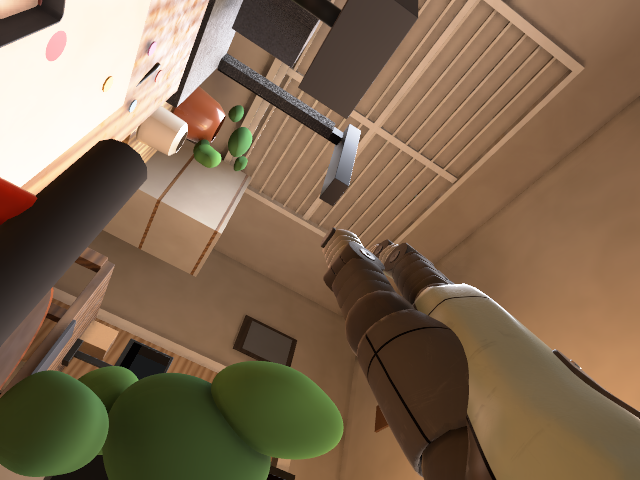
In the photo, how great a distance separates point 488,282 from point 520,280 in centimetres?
28.8

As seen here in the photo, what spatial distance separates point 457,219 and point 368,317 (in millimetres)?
3432

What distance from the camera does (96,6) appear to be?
0.601 metres

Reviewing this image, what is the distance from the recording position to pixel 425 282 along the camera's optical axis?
5.78 inches

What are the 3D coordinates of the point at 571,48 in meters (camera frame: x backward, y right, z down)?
(-2.457, 1.457, -1.110)

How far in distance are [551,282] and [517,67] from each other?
4.277 feet

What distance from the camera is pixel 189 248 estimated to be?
290.9 centimetres

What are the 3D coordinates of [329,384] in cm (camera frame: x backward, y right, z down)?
(-382.8, 8.6, 130.5)

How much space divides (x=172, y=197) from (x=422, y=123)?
68.37 inches

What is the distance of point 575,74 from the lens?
2497mm

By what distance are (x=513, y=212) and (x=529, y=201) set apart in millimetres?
140

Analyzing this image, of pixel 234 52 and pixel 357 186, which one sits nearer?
pixel 234 52

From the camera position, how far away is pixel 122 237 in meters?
2.955

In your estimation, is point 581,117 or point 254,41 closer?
point 254,41

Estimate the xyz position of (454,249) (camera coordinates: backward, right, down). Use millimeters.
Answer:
(-3547, 1125, 79)

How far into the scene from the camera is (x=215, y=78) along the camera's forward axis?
2953mm

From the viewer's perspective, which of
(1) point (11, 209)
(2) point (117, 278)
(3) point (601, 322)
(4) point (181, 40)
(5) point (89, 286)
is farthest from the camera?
(2) point (117, 278)

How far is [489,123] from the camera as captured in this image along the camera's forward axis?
2.804 meters

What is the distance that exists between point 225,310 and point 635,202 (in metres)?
3.020

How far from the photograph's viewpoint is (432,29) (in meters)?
2.498

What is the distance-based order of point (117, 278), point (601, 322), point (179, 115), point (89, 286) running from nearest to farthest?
point (89, 286)
point (601, 322)
point (179, 115)
point (117, 278)

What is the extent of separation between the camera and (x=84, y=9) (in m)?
0.577

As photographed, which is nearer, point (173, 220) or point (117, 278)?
point (173, 220)
